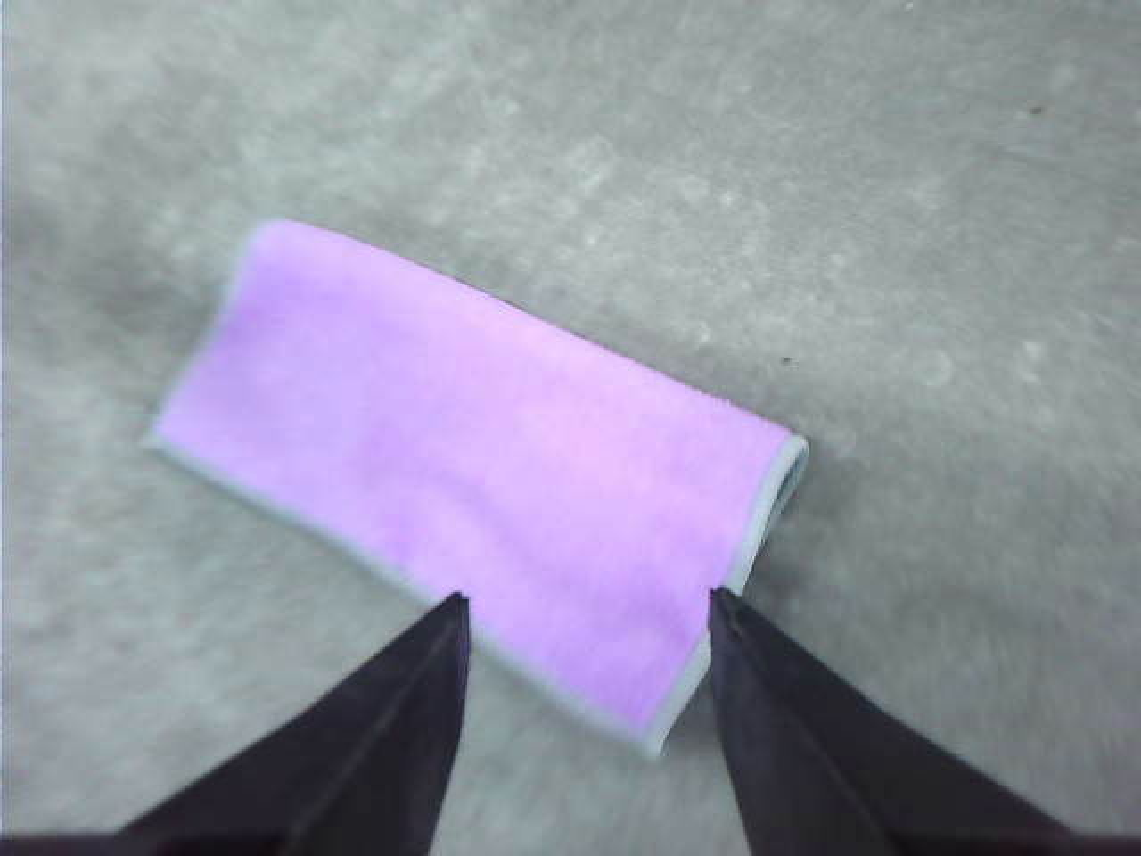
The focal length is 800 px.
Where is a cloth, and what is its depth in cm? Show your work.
Pixel: (501, 462)
Edge pixels: (408, 588), (545, 323)
Apparent size = √((545 - 408)² + (588 - 323)²) = 298 px
True size ≈ 10.9 cm
Depth = focal length · true size / apparent size = 800 · 10.9 / 298 = 29.3 cm
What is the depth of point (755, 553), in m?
0.25
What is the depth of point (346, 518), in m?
0.29
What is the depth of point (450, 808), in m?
0.25
